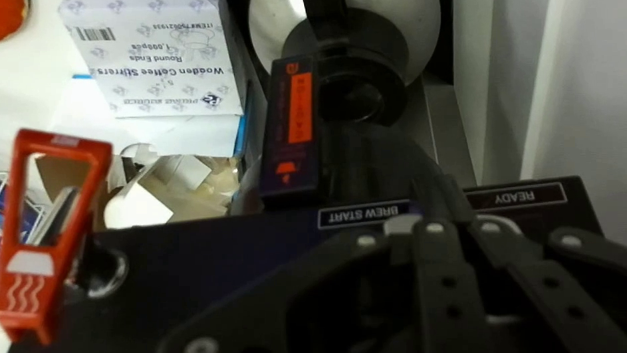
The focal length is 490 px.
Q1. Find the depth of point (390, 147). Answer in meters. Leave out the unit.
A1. 0.268

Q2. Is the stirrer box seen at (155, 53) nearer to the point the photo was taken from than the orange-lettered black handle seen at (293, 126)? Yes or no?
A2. no

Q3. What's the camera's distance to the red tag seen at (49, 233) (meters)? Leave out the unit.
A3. 0.157

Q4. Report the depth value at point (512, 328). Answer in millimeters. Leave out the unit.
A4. 93

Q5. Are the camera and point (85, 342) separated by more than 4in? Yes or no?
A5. yes

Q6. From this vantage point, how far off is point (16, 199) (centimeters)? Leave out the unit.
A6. 15.2

